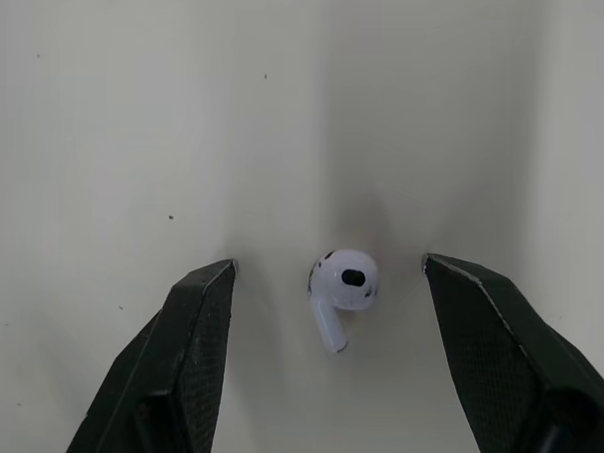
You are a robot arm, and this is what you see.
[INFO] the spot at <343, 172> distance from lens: 3.8 in
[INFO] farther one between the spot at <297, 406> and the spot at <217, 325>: the spot at <297, 406>
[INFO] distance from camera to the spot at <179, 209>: 3.9 in
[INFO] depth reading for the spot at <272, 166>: 3.8 in
